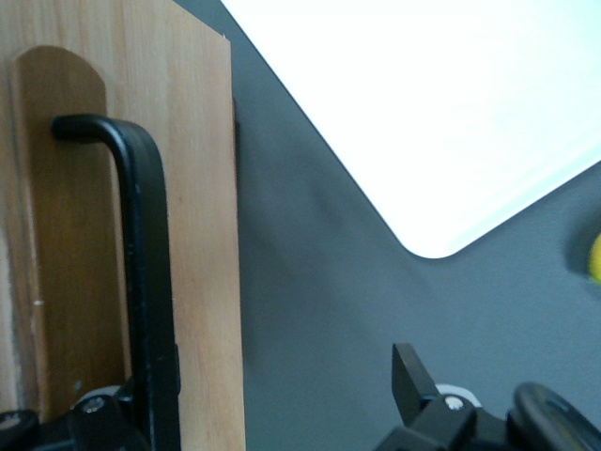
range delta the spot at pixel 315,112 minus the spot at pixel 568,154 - 7.0 centimetres
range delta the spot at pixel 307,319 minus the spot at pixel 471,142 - 7.7 centimetres
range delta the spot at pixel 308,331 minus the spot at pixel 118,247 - 25.7 centimetres
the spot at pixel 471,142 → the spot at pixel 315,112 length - 14.7 centimetres
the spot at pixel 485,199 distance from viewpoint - 31.1 centimetres
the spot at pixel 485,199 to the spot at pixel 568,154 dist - 6.9 centimetres
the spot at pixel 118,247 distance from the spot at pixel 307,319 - 28.1 centimetres
